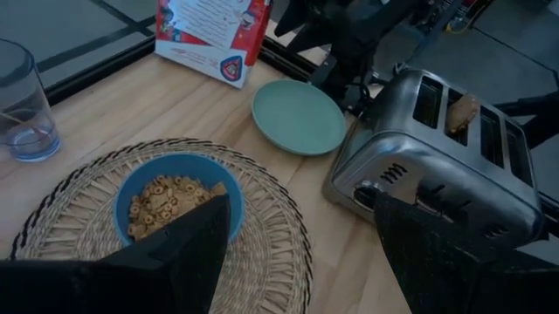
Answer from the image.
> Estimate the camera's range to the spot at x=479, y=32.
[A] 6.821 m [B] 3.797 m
[B] 3.797 m
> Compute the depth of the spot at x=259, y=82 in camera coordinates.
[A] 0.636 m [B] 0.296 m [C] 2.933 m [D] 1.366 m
[A] 0.636 m
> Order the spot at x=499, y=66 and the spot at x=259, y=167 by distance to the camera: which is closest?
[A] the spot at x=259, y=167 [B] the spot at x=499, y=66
[A] the spot at x=259, y=167
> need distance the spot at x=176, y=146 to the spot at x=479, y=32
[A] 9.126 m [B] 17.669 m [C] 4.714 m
[C] 4.714 m
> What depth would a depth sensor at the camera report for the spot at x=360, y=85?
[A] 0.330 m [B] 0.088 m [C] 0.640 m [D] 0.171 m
[C] 0.640 m
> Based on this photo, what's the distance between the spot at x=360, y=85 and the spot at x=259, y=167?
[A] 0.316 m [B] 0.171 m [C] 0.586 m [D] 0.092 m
[A] 0.316 m
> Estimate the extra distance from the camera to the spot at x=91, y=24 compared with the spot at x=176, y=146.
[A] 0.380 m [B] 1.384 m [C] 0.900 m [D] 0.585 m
[B] 1.384 m
